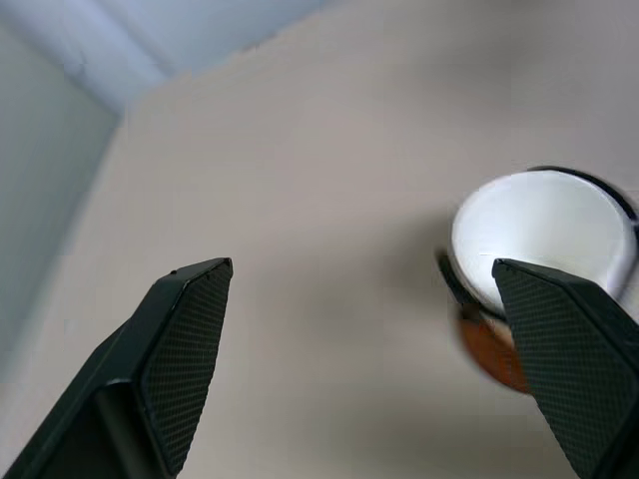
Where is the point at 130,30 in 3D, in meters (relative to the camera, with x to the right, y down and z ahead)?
(-0.398, -0.446, 0.820)

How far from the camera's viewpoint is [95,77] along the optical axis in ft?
2.944

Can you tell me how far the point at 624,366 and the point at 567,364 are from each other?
13 millimetres

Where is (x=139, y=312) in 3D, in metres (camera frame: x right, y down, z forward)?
(-0.032, 0.012, 0.069)

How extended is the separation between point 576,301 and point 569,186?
146mm

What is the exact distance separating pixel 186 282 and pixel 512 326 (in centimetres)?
7.7

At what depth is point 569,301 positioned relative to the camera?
72 millimetres

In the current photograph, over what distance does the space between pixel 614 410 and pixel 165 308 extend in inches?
2.96

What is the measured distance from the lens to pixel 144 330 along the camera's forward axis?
0.210ft

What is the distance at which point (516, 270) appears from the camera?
9.2 centimetres

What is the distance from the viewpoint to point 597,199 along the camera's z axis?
0.181m

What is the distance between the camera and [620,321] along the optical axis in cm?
6.6

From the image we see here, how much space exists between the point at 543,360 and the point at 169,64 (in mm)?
974

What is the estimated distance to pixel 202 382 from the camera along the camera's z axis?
0.080 metres

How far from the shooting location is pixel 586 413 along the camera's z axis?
6.8cm

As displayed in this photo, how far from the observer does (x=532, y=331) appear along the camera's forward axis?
0.086 metres

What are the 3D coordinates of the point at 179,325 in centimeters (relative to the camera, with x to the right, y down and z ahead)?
(-2.5, 1.5, 6.9)

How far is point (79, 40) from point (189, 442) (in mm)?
1028
